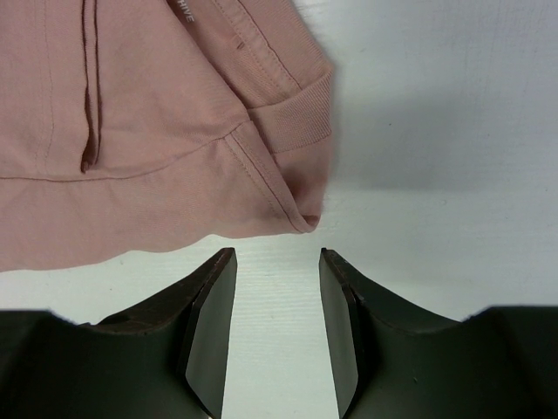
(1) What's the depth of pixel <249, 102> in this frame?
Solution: 0.169 metres
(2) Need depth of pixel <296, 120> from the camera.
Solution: 0.168 metres
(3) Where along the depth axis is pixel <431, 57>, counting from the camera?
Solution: 0.149 metres
